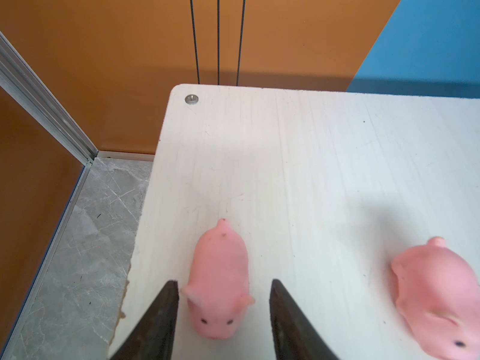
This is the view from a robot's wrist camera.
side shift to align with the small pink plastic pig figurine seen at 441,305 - 9.7 centimetres right
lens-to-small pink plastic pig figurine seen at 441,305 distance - 8.9 centimetres
